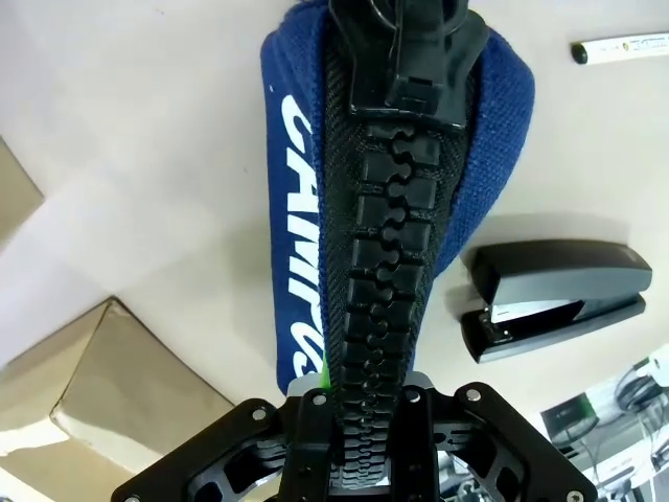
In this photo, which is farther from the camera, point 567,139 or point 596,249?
point 596,249

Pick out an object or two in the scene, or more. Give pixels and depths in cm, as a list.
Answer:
- black stapler (554, 298): 16.8 cm
- pouch (298, 209): 14.4 cm
- marker pen (622, 47): 11.7 cm

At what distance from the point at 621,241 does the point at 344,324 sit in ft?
0.65

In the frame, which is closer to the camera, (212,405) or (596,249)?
(596,249)

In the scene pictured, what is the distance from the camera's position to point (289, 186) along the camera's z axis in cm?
14.2

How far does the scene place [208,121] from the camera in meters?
0.14

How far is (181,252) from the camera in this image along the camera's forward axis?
0.17 m

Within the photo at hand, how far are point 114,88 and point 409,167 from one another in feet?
0.43

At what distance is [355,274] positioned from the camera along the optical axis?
78 mm

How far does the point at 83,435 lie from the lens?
0.447ft

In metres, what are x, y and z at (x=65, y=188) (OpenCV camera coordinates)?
(-0.130, -0.034, 0.151)

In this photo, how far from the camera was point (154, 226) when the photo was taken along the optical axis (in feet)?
0.55

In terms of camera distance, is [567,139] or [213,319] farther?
[213,319]

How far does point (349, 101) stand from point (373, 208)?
0.02m

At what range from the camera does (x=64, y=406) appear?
131mm

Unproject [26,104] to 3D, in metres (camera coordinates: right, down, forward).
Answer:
(-0.142, -0.072, 0.124)

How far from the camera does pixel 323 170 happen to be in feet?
0.25

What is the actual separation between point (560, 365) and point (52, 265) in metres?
0.35
